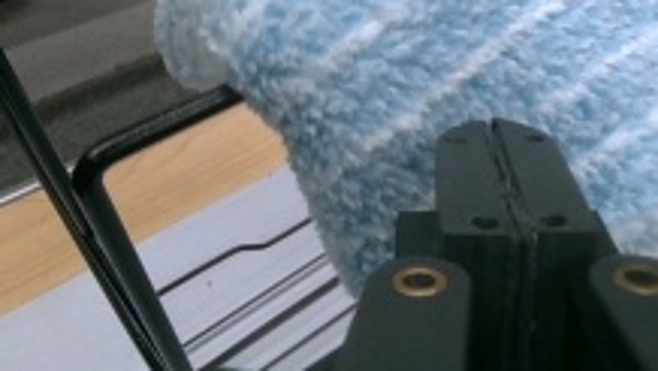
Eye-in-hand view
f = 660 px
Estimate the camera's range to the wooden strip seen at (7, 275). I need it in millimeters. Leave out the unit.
430
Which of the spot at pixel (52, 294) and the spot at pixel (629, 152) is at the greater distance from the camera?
spot at pixel (52, 294)
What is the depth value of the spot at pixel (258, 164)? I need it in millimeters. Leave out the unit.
484
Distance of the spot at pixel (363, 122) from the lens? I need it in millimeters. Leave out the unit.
98
